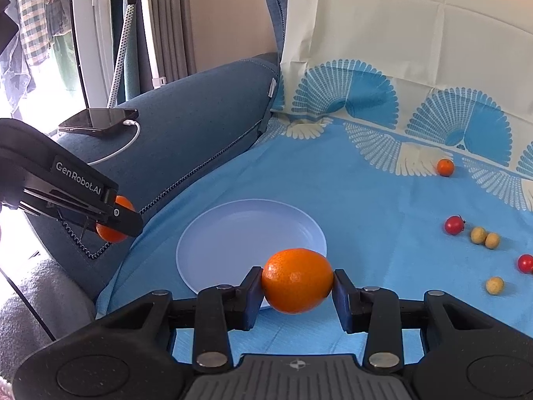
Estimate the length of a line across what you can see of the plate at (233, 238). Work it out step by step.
Actual size ~ 19.0 cm
Opposite edges: (176, 262), (311, 217)
Apparent size = sqrt((311 - 176)**2 + (262 - 217)**2) = 142 px
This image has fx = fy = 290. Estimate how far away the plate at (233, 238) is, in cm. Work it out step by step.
Depth = focal length * actual size / apparent size = 290 * 19.0 / 142 = 38.8 cm
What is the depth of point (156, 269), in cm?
35.1
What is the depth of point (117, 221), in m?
0.132
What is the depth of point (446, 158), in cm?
58.1
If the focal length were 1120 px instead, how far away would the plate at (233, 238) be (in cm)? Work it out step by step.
Depth = focal length * actual size / apparent size = 1120 * 19.0 / 142 = 149.9 cm
